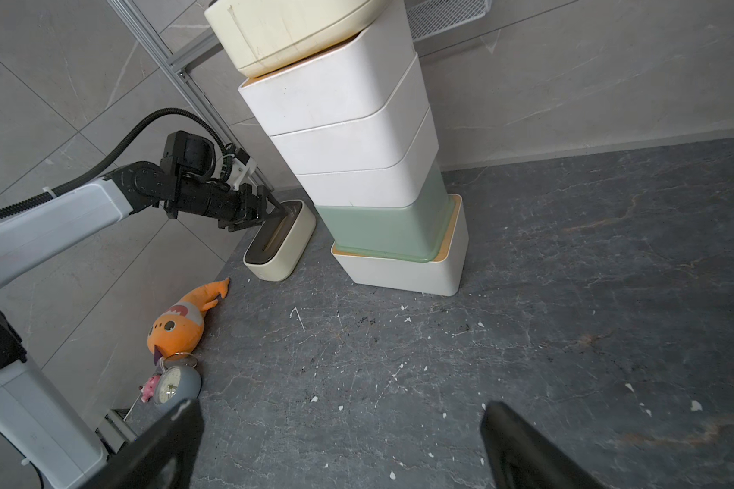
To approach the orange plush toy, should a gripper at the image's centre head right or left in the picture?
=> left
To keep the orange plush toy in the shot while discarding one half, left or right, which half goes?
=> right
If this photo were rotated a quarter turn anticlockwise, which part would the grey alarm clock end up in, bottom or top?
=> bottom
